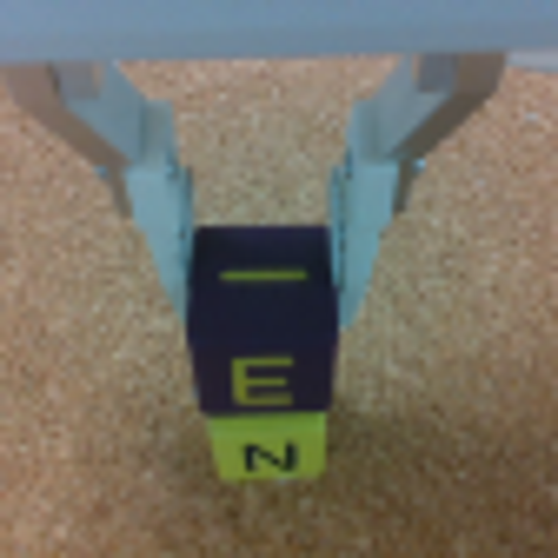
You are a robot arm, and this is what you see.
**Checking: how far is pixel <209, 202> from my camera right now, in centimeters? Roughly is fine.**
31 centimeters

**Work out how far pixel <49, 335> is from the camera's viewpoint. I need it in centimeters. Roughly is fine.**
27 centimeters

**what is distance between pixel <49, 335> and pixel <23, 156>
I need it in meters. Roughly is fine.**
0.10 meters

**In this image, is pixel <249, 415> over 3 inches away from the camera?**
Yes

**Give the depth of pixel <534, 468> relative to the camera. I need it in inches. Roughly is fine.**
9 inches

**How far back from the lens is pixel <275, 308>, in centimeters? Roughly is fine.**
17 centimeters

